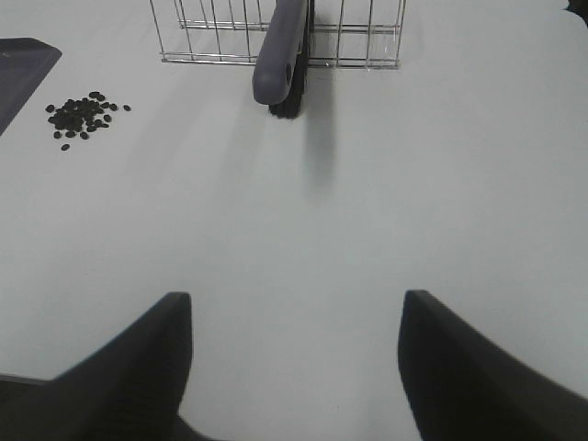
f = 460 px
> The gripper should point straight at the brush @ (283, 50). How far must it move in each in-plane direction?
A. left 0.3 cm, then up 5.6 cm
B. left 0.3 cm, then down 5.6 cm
A
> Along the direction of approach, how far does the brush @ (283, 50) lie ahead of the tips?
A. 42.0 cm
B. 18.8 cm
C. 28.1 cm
C
